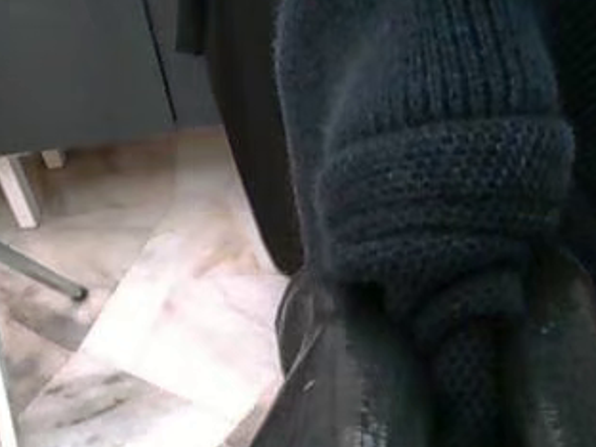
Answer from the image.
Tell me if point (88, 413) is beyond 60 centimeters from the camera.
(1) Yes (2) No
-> (1) Yes
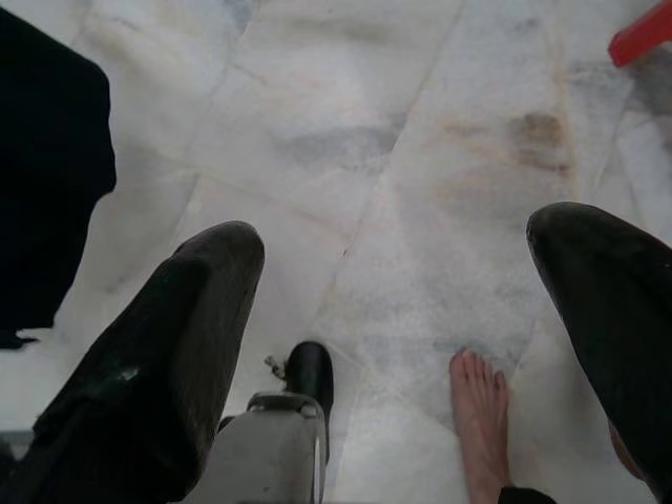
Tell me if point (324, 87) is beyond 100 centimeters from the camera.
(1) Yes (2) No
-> (2) No
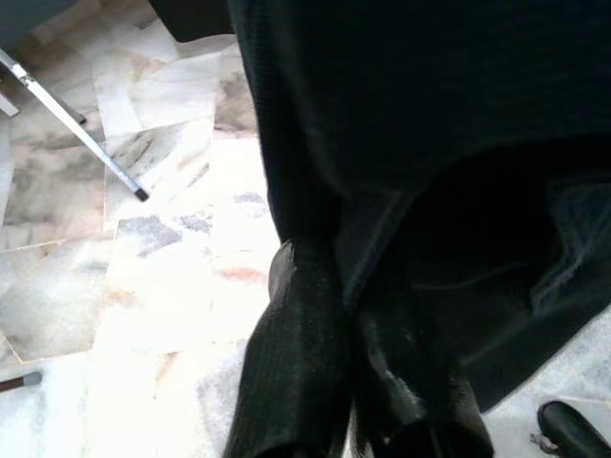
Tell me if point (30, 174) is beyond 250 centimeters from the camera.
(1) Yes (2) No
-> (2) No
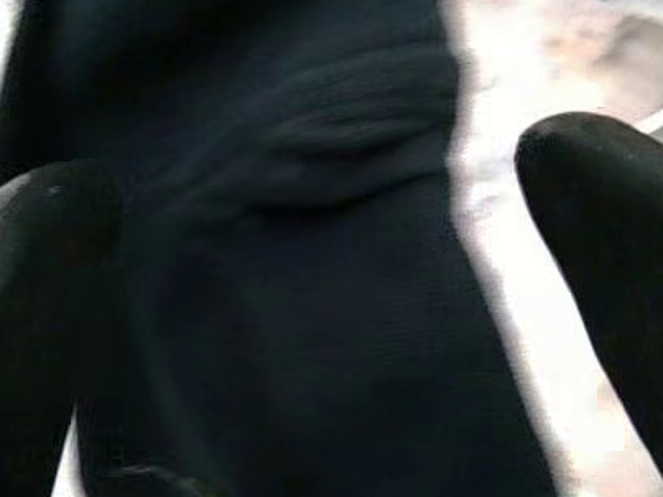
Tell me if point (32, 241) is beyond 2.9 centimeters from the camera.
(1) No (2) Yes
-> (2) Yes
